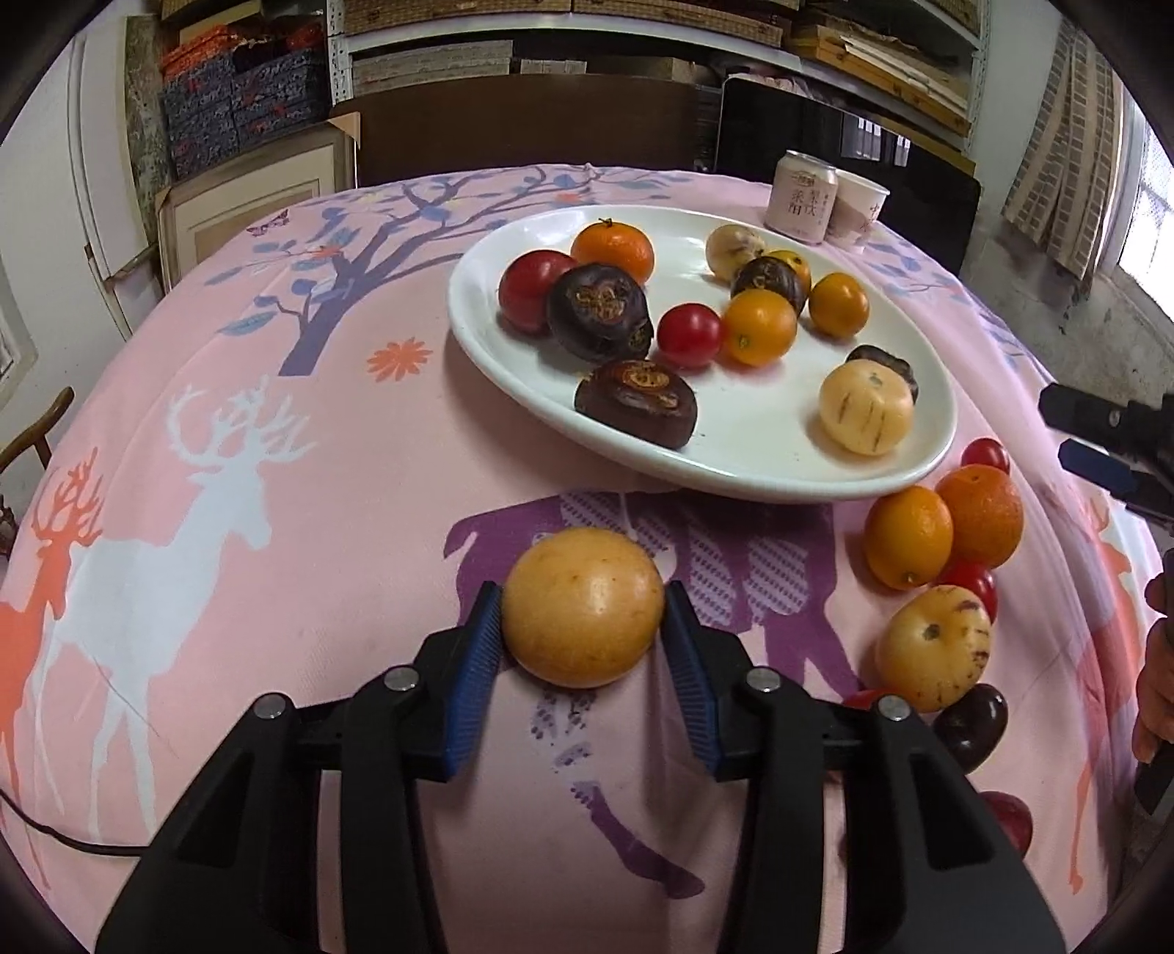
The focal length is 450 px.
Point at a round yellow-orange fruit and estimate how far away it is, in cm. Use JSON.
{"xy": [584, 606], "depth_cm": 10.2}
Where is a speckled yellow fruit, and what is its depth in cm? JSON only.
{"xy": [932, 650], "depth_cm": 9.3}
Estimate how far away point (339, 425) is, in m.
0.17
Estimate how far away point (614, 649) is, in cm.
10.1
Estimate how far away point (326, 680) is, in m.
0.11
